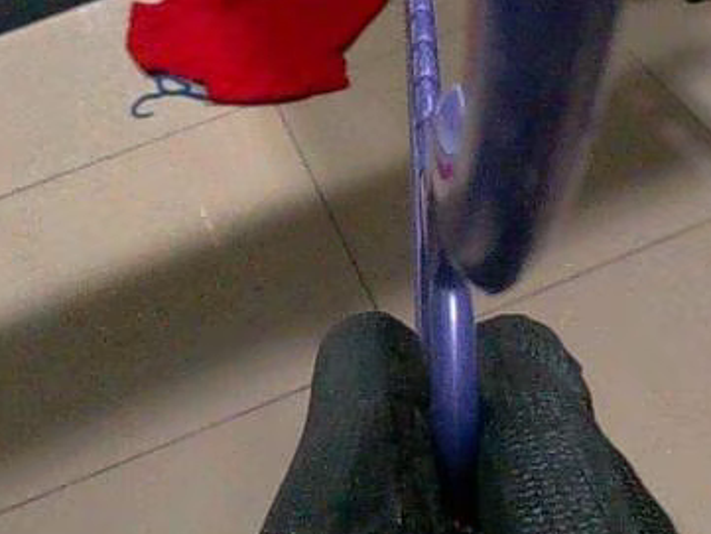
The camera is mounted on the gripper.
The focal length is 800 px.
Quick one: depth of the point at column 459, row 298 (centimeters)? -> About 7.8 centimeters from the camera.
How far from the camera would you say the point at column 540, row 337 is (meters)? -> Estimated at 0.083 meters.
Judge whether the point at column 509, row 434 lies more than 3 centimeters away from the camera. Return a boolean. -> true
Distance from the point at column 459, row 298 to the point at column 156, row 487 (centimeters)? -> About 87.6 centimeters apart.
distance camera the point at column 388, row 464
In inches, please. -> The point at column 388, row 464 sits about 2.5 inches away.
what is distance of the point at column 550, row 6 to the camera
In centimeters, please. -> The depth is 4.5 centimeters.
